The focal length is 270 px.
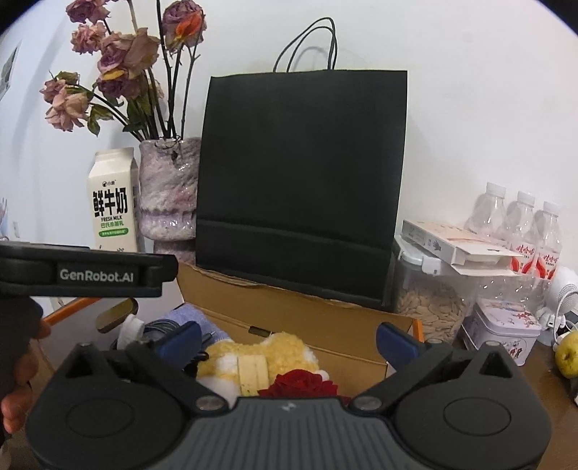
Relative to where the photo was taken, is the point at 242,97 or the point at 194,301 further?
the point at 194,301

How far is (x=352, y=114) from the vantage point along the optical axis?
9.63 inches

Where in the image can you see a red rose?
(303,385)

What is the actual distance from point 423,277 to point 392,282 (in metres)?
0.040

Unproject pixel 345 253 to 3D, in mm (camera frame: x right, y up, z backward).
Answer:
(62, 9, -295)

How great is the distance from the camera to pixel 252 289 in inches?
12.19

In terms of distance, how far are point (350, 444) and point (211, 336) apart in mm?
230

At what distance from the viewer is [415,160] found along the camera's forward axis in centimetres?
33.9

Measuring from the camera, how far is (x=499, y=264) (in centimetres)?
22.7

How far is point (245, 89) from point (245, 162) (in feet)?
0.309

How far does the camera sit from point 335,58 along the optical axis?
12.25 inches

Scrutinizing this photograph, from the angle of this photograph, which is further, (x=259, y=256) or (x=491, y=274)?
(x=259, y=256)

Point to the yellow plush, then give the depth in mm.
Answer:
(259,350), 194 mm

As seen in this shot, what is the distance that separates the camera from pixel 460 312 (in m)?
0.283

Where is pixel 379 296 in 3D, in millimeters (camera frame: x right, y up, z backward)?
(102, -40, -295)

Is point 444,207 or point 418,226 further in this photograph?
point 444,207

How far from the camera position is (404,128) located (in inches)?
8.87

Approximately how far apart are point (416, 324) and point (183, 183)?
0.329 meters

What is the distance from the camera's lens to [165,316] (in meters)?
0.282
